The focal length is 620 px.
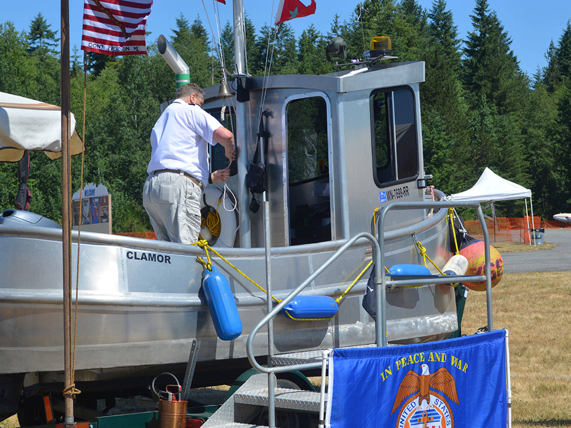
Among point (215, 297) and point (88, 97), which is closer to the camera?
point (215, 297)

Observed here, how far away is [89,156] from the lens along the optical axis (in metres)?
40.0

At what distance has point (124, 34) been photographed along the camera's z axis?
13.1 feet

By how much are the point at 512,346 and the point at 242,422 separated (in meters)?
5.72

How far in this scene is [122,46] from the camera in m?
4.00

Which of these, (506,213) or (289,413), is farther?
(506,213)

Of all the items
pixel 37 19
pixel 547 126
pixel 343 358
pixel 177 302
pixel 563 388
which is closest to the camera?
pixel 343 358

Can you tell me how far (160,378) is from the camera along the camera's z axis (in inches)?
206

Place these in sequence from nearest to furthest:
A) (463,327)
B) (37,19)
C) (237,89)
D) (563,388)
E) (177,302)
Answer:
(177,302) < (237,89) < (563,388) < (463,327) < (37,19)

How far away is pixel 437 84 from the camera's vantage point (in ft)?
179

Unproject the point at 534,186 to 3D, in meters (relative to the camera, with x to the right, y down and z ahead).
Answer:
(24.30, -2.73, 60.93)

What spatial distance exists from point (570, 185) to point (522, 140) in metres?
9.11

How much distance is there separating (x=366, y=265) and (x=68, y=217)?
8.15 feet

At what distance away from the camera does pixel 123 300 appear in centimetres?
394

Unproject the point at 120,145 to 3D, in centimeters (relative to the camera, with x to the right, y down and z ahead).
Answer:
(-1079, -450, 4103)

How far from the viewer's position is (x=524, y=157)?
60.3 m

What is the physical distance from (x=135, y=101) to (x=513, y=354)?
38.2 m

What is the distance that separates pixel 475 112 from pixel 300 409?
59.0 metres

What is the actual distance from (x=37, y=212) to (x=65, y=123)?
30142mm

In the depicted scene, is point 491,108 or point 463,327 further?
point 491,108

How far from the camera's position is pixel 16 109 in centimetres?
520

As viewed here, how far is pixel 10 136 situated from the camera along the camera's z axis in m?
5.12

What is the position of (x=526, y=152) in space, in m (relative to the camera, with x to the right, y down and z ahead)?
(24.31, -6.20, 62.87)
